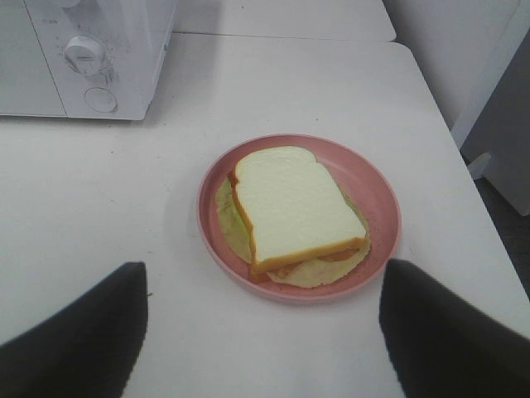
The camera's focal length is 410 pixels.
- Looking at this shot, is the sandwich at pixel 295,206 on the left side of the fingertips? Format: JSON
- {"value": false}
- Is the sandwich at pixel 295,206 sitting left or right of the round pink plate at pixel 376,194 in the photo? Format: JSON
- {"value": "left"}
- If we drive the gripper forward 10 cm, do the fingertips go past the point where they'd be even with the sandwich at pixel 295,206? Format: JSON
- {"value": false}
